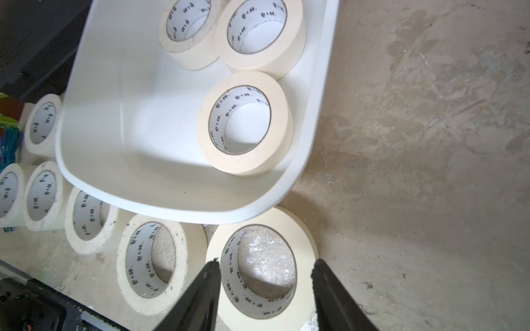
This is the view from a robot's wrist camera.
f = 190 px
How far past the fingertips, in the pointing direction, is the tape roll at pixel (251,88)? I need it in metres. about 0.17 m
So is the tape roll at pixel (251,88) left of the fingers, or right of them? left
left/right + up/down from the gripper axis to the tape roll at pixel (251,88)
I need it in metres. 0.02 m to the left, 0.06 m up
